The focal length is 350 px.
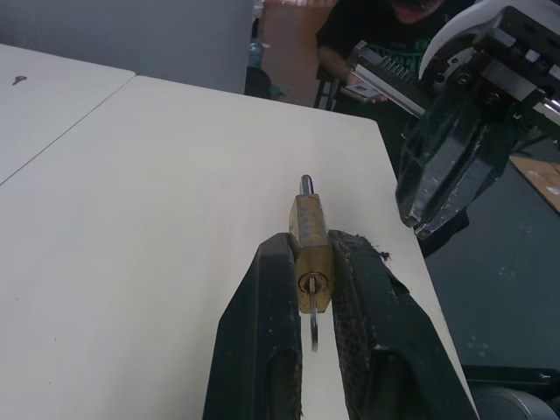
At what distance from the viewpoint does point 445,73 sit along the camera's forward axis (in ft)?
0.48

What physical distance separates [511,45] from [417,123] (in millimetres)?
41

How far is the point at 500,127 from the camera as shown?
12.7 cm

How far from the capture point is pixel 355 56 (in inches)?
6.60

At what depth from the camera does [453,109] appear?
0.408ft

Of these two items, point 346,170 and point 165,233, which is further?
point 346,170

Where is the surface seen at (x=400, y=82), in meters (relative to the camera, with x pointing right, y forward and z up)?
(0.056, 0.159, 0.060)

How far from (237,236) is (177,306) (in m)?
0.08

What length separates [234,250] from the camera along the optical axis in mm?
280

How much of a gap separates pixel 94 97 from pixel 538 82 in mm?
471

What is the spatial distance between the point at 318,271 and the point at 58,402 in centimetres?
17.6

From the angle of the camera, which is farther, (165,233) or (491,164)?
(165,233)

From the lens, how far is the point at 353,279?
0.236 ft

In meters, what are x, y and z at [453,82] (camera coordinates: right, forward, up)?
(0.067, 0.132, 0.050)

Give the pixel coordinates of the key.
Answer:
[313, 325]

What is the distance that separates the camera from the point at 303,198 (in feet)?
0.37

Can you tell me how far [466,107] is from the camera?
122mm

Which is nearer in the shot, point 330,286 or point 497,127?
point 330,286
